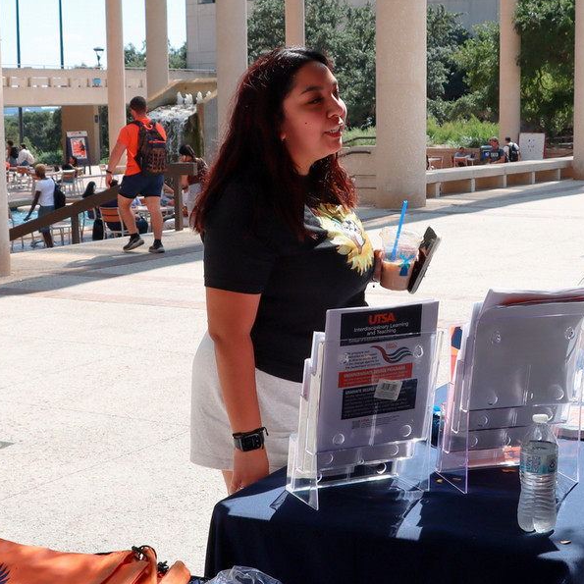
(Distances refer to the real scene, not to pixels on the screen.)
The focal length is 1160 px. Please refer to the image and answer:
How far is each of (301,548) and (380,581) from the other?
0.65 ft

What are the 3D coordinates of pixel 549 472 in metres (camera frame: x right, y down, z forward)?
(0.57, 0.40, 2.53)

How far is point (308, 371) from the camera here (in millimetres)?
2641

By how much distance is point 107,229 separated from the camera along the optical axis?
20970mm

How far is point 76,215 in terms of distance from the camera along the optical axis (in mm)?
17006

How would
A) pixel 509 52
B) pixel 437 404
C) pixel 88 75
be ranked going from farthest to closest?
pixel 88 75
pixel 509 52
pixel 437 404

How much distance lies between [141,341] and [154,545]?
13.6 ft

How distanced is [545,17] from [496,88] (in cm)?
835

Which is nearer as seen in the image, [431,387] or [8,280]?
[431,387]

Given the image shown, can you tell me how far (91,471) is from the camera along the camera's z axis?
5.52 metres

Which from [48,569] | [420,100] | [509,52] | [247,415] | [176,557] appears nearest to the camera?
[48,569]

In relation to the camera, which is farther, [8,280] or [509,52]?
[509,52]

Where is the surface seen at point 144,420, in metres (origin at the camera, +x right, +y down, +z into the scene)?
(-0.81, 0.71, 6.42)

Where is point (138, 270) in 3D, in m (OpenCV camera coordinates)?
(-1.62, -0.22, 12.54)

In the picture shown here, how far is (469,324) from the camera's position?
2.73m

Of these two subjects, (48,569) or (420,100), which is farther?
(420,100)

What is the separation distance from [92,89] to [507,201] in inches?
1323

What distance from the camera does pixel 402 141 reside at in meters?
18.8

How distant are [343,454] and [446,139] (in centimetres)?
3886

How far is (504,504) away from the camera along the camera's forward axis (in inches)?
106

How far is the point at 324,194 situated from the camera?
11.0ft

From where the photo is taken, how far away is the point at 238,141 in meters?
3.13

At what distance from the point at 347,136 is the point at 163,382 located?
36474 mm
